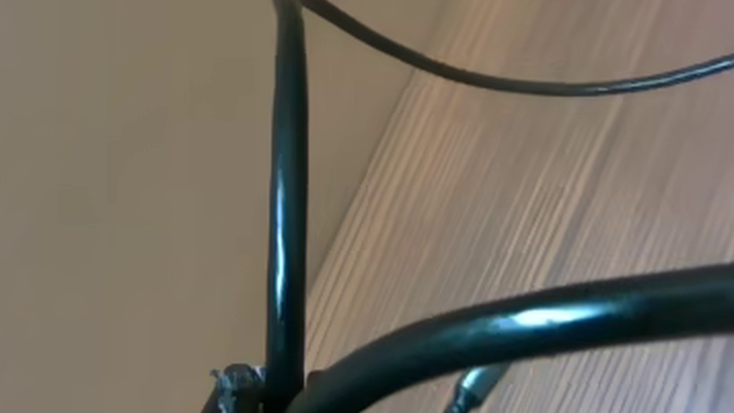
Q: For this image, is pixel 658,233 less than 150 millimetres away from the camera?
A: No.
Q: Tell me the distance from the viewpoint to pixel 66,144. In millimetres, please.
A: That's 358 millimetres.
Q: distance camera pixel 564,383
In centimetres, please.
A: About 36.8 centimetres from the camera.
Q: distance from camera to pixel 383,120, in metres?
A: Estimated at 0.528 metres.
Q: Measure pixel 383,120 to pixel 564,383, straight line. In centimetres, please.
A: Straight line: 24.4 centimetres.
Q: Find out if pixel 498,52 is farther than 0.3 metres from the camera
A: Yes.
